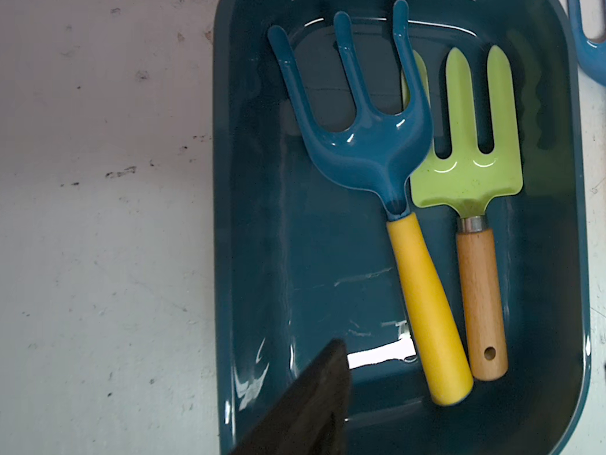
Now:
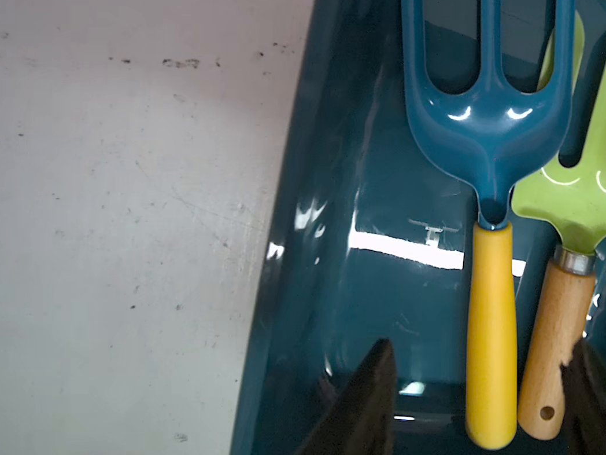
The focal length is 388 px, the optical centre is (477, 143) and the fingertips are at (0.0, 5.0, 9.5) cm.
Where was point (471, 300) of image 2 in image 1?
[401, 283]
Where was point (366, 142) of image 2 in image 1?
[284, 189]
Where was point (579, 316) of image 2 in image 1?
[488, 264]
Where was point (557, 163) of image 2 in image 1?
[436, 157]
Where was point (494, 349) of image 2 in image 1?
[429, 314]
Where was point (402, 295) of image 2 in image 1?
[347, 303]
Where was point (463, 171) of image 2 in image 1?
[364, 183]
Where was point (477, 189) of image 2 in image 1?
[379, 193]
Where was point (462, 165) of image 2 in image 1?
[362, 178]
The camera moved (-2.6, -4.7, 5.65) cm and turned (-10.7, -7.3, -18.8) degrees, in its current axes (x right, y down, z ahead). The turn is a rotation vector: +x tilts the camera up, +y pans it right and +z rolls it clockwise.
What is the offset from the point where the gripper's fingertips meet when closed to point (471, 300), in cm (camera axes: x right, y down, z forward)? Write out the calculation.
In image 1: (401, 283)
Lens distortion: small
Without the rotation = (401, 283) rotated by (10.7, 7.3, 18.8) degrees = (426, 183)
Shift in y = 183 − 300 = -117 px
Pixels from centre = 183 − 143 = 40 px
Depth = (focal length × move down − pixels from centre × move ahead) / shift = (388 × (-4.7) − 40 × 5.65) / (-117) = (-1823.6 − 226) / (-117) = -2049.6 / (-117) = 17.5 cm
Right of the camera ≈ -0.3 cm
Down from the camera ≈ 6.6 cm
Offset = (right, down, depth) − fingertips = (-0.3, 6.6, 17.5) − (0.0, 5.0, 9.5) = (-0.3, 1.6, 8.0) cm
Between the fingers? no
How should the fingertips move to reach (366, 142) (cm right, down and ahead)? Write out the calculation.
In image 1: (284, 189)
Lens distortion: small
Without the rotation = (284, 189) rotated by (10.7, 7.3, 18.8) degrees = (347, 63)
Shift in y = 63 − 142 = -79 px
Pixels from centre = 63 − 143 = -80 px
Depth = (focal length × move down − pixels from centre × move ahead) / shift = (388 × (-4.7) − (-80) × 5.65) / (-79) = (-1823.6 − (-452)) / (-79) = -1371.6 / (-79) = 17.4 cm
Right of the camera = (x − centre x) × depth / focal length = (366 − 477) × 17.4 / 388 = -5.0 cm
Down from the camera = (y − centre y) × depth / focal length = (142 − 143) × 17.4 / 388 = 0.0 cm
Offset = (right, down, depth) − fingertips = (-5.0, 0.0, 17.4) − (0.0, 5.0, 9.5) = (-5.0, -5.0, 7.9) cm
Between the fingers? no
